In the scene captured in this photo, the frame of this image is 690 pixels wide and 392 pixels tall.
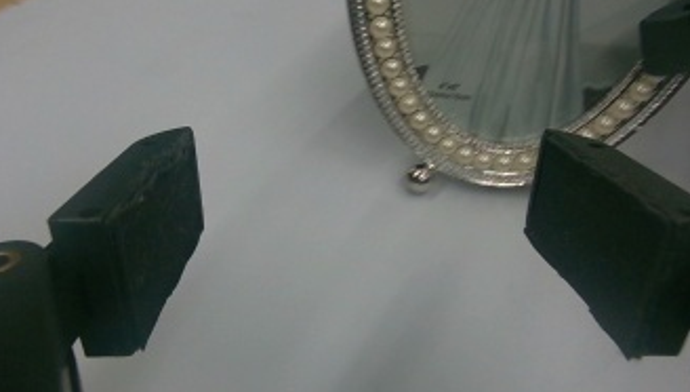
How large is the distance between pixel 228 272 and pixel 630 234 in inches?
5.28

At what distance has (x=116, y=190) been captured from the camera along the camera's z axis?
7.4 centimetres

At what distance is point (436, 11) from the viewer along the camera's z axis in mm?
163

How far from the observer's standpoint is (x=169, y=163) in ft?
0.278

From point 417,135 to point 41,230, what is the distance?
155 mm

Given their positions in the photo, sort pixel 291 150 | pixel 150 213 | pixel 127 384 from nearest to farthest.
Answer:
1. pixel 150 213
2. pixel 127 384
3. pixel 291 150

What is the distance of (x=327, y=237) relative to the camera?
0.183 m

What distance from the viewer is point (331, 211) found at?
7.50 inches

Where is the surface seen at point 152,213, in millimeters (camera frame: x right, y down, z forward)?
(-33, 3, 78)

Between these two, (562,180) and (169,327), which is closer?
(562,180)

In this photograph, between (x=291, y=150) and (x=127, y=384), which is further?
(x=291, y=150)

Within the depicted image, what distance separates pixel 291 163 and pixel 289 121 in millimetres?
28

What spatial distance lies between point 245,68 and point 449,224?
0.141 m

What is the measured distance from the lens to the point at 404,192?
0.649 ft

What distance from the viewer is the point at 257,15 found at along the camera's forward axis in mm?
284

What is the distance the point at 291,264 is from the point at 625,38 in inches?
5.96

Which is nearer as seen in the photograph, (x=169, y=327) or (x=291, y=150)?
(x=169, y=327)

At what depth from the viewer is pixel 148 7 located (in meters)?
0.287

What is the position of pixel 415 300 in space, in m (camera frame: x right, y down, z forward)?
(0.025, 0.038, 0.167)

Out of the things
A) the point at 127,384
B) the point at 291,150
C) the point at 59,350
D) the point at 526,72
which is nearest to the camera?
the point at 59,350

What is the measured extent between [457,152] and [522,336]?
72mm

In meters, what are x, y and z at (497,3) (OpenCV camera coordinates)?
(0.055, -0.070, 0.163)

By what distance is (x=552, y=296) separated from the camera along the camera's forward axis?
17.0 centimetres
